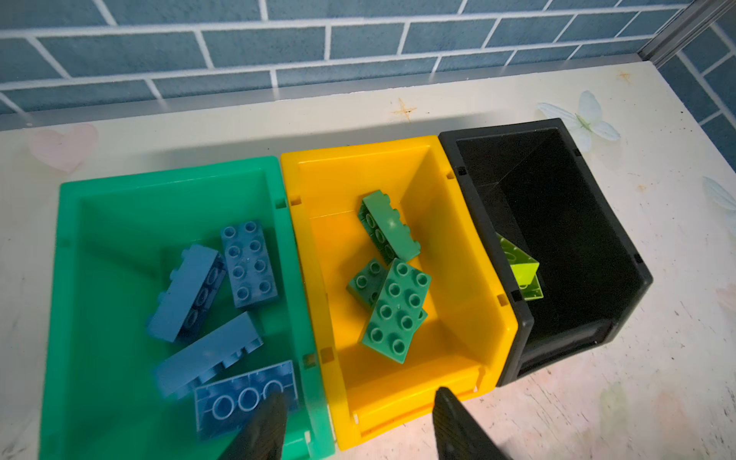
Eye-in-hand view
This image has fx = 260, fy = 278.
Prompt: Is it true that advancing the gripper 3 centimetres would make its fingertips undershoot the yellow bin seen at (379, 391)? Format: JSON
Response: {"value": true}

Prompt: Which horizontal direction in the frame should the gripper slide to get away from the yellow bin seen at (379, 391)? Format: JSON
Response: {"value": "left"}

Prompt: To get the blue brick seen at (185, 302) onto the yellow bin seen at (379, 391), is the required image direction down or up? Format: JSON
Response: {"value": "down"}

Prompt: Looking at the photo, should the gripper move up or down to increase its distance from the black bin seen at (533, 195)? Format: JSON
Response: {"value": "down"}

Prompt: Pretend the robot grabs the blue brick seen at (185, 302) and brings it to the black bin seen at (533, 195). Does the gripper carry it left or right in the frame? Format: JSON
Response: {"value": "right"}

